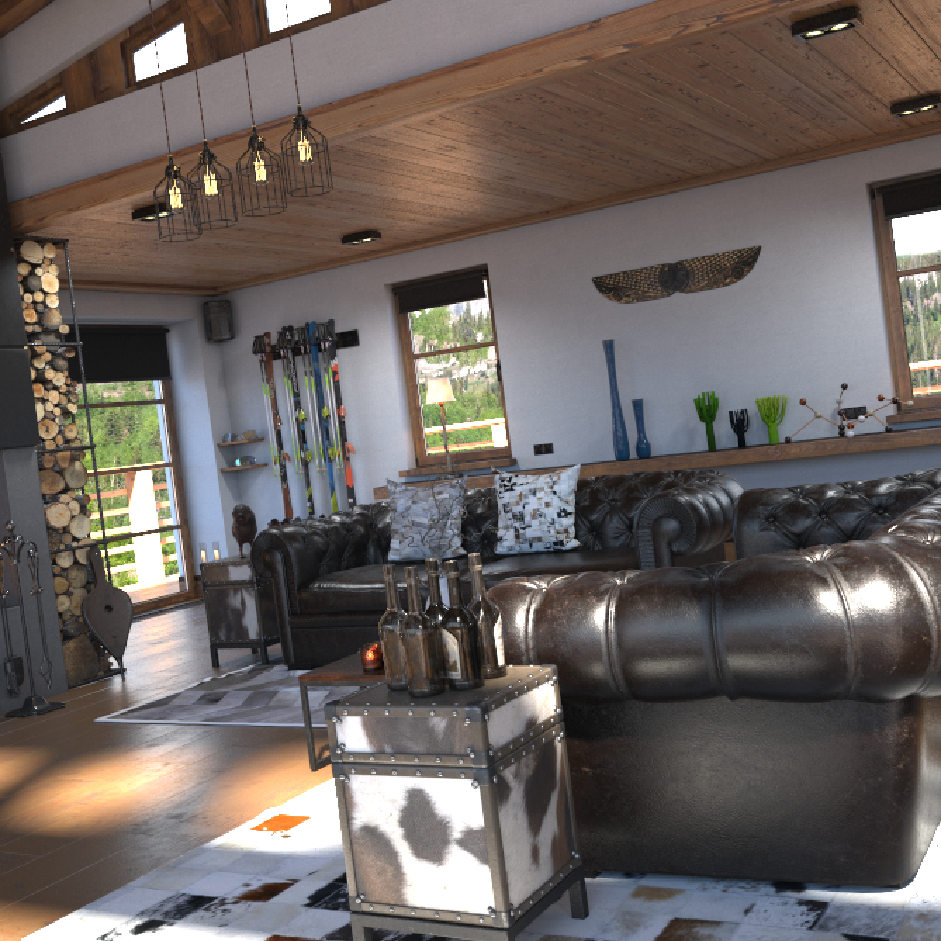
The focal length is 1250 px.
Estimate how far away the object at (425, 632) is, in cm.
278.1
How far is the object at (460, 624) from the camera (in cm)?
280.1
